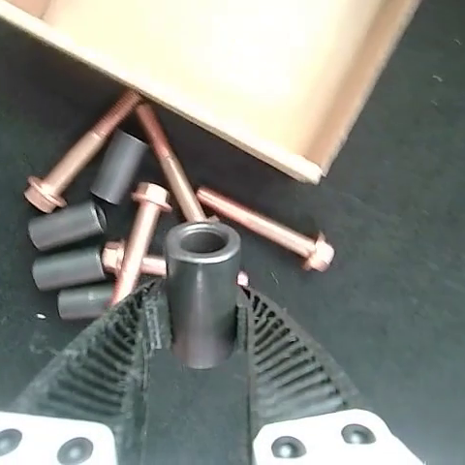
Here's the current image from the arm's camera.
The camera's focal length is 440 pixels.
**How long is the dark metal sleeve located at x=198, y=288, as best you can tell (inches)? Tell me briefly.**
Around 1.6 inches long.

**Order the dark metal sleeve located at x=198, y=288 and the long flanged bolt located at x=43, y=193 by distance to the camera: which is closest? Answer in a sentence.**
I'd say the dark metal sleeve.

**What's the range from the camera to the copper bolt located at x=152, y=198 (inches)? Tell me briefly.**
Close to 8.7 inches.

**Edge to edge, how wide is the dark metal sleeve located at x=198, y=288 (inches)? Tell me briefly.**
Around 0.7 inches, I'd say.

